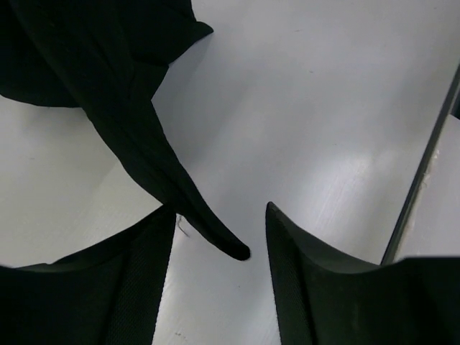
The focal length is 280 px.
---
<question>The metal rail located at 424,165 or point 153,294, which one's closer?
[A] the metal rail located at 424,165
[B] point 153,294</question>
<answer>B</answer>
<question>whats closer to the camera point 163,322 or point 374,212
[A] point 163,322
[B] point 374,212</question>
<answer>A</answer>
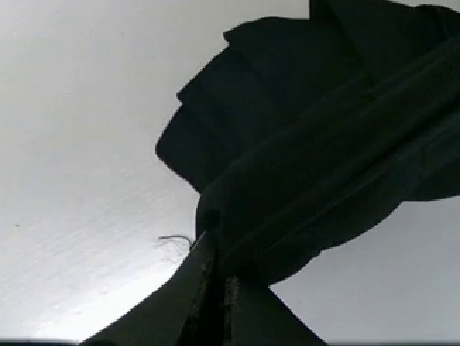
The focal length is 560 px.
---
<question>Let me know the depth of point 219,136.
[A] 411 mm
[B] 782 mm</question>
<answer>A</answer>
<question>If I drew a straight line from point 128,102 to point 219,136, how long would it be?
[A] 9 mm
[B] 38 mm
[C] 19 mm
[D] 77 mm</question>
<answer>D</answer>
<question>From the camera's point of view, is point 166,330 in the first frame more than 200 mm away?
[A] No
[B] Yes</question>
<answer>B</answer>
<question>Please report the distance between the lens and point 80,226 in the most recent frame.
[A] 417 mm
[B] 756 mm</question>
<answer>A</answer>
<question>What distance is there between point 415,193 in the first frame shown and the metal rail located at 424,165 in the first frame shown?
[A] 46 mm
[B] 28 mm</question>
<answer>A</answer>
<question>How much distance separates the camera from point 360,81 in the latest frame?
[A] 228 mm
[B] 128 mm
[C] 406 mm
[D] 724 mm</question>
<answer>C</answer>
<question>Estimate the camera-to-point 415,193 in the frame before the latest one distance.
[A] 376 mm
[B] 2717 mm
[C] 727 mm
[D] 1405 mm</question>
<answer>A</answer>
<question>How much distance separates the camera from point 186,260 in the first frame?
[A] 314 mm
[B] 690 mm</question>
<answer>A</answer>
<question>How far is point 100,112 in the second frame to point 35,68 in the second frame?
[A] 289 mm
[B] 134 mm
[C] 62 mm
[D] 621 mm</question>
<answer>C</answer>
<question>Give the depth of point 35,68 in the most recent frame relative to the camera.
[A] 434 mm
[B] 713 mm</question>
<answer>A</answer>
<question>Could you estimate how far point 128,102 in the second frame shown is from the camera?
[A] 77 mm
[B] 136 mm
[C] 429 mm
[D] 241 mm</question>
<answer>C</answer>
